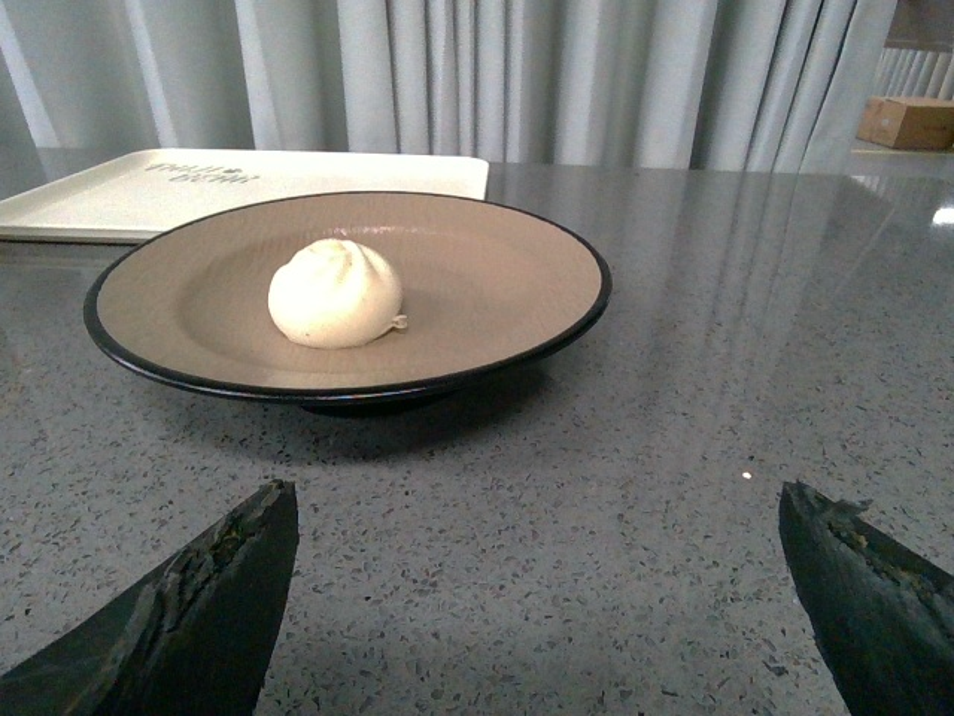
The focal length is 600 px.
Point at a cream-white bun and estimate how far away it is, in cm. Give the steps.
Pixel: (336, 293)
Edges: (267, 299), (402, 288)
Span in pixels = sqrt((402 - 267)^2 + (299 - 288)^2) = 135 px
Actual span: about 5.7 cm
Distance = focal length * actual span / span in pixels = 600 * 5.7 / 135 = 25.3 cm
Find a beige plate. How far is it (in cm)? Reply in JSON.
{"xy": [492, 275], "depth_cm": 30.9}
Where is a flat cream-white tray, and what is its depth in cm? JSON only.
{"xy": [90, 196], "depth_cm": 53.8}
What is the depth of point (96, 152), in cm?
70.8
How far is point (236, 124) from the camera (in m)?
0.70
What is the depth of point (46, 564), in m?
0.18
